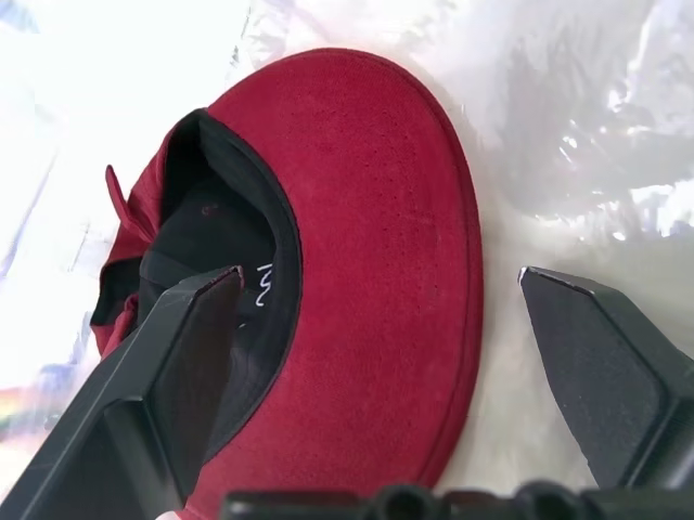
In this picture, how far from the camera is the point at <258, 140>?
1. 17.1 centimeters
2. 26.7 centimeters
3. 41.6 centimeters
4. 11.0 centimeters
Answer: 1.
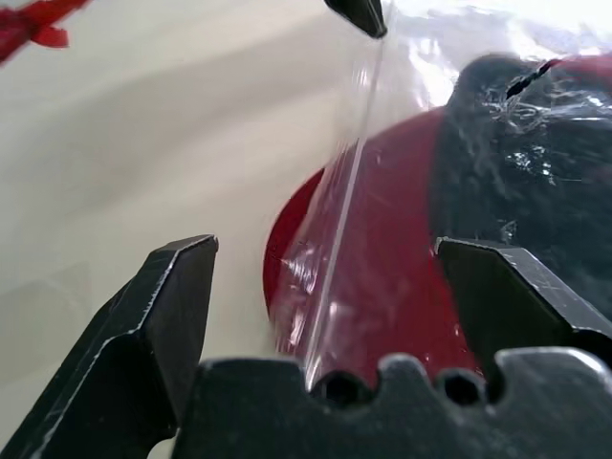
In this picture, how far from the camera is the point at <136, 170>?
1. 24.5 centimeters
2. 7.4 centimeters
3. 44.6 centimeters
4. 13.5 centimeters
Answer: 1.
